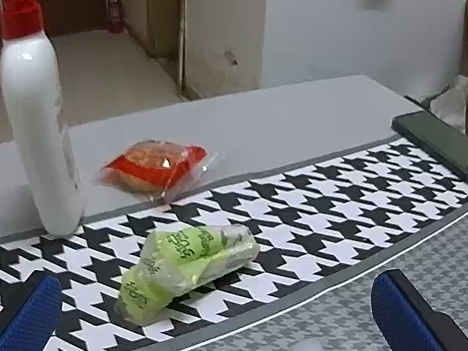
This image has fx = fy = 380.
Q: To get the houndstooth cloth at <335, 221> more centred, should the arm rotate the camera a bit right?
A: yes
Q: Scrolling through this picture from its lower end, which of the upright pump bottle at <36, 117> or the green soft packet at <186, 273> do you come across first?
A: the green soft packet
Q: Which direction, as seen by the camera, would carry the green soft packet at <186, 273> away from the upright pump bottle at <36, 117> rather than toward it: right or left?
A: right
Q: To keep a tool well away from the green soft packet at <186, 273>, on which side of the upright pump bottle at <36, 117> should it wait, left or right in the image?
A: left
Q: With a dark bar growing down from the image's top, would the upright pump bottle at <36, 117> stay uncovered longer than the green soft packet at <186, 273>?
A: no
